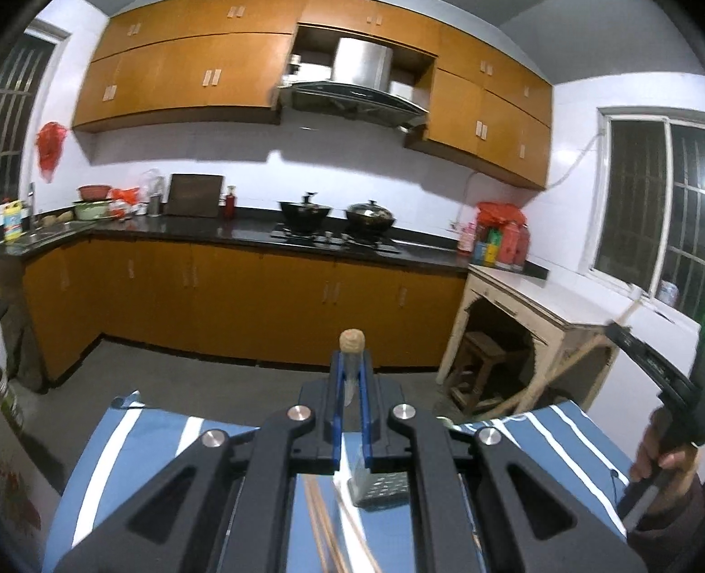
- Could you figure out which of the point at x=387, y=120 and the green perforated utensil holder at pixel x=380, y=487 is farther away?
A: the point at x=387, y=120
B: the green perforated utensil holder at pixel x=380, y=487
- A
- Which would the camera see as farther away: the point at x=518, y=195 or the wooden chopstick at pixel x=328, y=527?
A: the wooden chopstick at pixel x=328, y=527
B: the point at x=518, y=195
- B
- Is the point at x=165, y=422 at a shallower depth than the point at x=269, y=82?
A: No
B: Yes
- B
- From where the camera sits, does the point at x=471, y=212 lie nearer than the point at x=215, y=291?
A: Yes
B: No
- B
